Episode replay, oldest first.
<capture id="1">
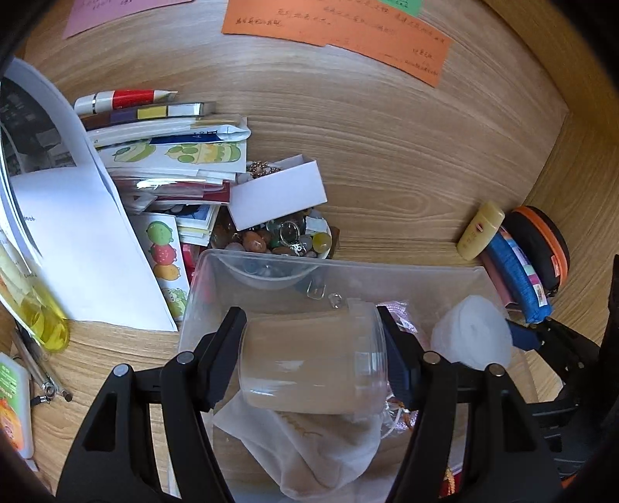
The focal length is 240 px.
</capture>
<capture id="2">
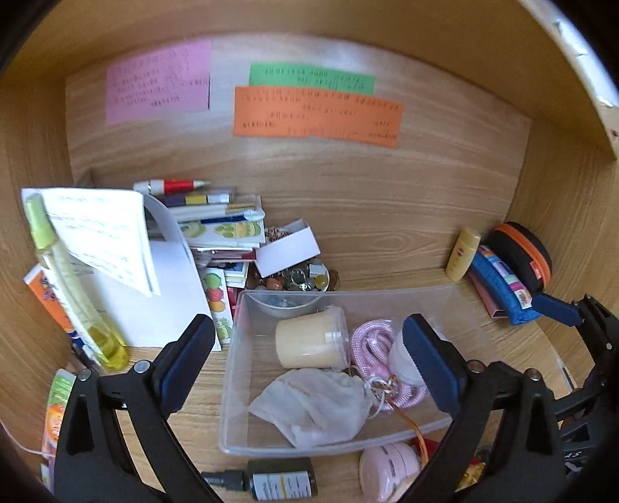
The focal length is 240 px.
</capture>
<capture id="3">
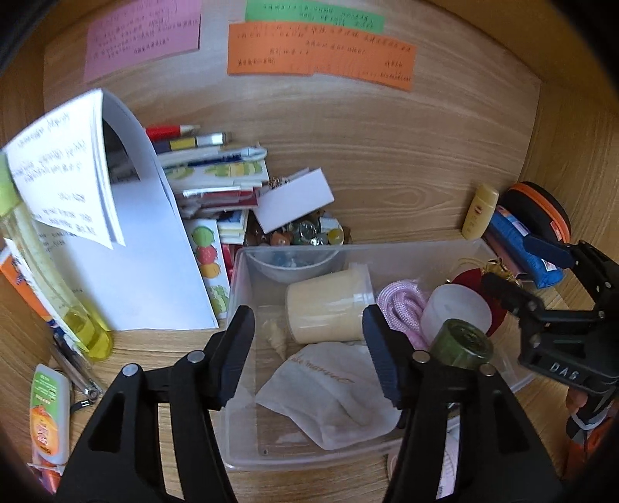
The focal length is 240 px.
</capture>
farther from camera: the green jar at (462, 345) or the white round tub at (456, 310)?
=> white round tub
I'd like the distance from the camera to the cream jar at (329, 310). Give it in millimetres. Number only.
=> 169
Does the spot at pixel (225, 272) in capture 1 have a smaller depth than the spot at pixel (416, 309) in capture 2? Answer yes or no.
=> Yes
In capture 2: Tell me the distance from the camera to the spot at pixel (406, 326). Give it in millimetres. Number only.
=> 105
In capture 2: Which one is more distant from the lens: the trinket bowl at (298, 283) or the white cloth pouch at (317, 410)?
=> trinket bowl
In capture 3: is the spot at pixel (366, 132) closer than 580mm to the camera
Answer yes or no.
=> Yes
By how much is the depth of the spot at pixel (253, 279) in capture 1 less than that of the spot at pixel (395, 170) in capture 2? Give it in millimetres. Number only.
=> 130
